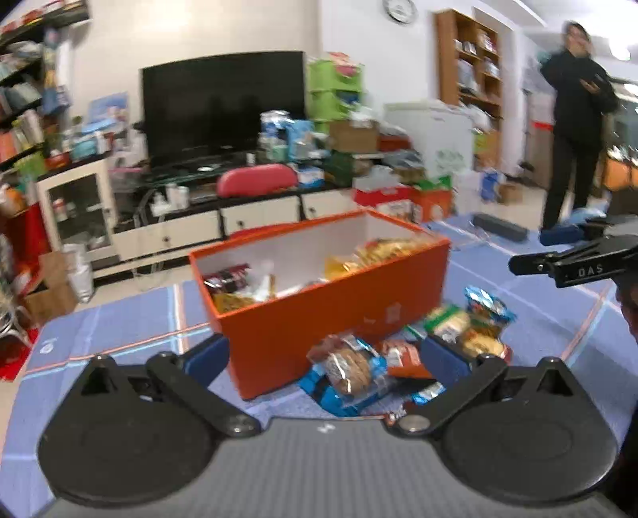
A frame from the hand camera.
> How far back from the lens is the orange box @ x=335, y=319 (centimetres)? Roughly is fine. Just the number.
28
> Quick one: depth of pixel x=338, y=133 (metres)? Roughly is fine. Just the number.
1.68
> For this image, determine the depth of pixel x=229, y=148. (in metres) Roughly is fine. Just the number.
1.59
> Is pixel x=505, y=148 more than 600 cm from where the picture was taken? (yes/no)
no
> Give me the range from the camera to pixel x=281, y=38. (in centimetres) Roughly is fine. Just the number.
168
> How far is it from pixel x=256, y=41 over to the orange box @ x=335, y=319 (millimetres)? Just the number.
2182
